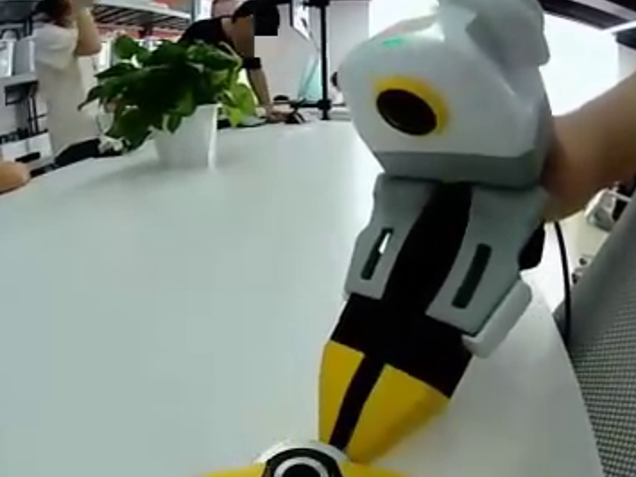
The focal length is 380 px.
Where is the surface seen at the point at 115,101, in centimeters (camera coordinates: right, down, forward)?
(-41.6, -30.1, 67.8)

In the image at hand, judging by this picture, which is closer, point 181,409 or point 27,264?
point 181,409

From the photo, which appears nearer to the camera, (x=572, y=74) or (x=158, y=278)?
(x=158, y=278)

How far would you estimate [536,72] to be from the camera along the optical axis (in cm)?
11.5

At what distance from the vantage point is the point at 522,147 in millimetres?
114

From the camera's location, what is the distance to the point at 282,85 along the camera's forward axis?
5.224 m

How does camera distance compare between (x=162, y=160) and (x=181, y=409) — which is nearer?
(x=181, y=409)

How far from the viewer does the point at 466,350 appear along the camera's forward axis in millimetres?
122

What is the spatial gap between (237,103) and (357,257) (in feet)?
2.187

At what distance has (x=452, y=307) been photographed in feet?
0.412

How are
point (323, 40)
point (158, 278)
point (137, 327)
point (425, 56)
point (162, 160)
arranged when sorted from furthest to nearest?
1. point (323, 40)
2. point (162, 160)
3. point (158, 278)
4. point (137, 327)
5. point (425, 56)

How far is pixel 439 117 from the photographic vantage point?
0.120 m

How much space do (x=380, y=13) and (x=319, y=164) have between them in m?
5.421

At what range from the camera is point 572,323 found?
0.225 metres

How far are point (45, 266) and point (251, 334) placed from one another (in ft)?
0.850

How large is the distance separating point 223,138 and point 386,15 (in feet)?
16.422

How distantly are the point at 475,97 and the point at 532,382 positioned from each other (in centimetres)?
15.7

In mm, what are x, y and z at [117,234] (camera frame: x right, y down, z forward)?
(-227, -11, 389)

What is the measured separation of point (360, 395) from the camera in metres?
0.135

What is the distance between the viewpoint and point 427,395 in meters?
0.119

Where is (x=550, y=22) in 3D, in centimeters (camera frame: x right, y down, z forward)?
(347.8, -344.9, 427.6)

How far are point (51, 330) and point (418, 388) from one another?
244mm

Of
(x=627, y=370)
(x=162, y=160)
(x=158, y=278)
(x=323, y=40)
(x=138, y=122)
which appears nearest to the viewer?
(x=627, y=370)
